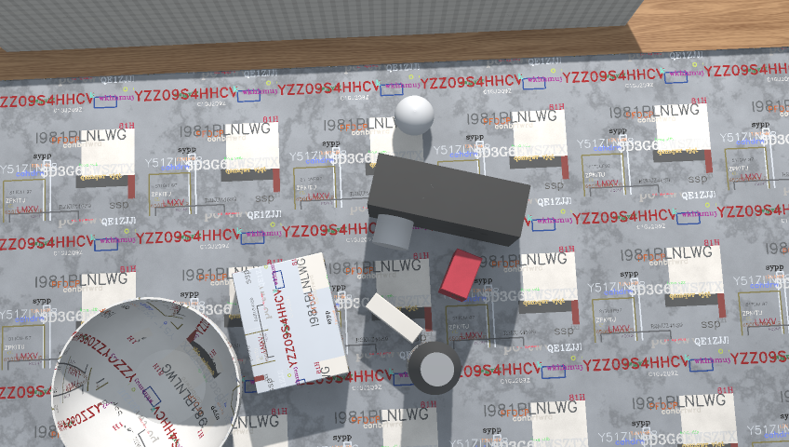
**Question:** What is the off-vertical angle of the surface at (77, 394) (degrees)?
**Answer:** 24

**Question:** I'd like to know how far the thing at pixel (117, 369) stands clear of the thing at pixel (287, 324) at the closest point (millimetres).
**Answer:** 15

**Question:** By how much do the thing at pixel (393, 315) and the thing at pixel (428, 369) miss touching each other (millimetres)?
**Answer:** 5

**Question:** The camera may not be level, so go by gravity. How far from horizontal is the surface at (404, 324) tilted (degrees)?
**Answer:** 0

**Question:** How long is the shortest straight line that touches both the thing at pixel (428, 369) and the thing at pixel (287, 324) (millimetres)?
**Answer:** 59

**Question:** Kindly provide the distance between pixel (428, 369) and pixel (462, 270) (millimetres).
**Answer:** 135

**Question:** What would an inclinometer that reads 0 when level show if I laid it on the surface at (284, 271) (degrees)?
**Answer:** 0

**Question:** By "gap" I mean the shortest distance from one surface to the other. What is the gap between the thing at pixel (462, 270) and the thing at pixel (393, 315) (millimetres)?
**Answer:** 42

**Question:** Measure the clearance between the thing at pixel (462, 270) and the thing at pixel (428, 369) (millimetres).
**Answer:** 50

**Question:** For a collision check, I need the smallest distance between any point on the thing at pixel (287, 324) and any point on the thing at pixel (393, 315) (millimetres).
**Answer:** 31

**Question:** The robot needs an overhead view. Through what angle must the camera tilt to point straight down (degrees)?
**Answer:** 7

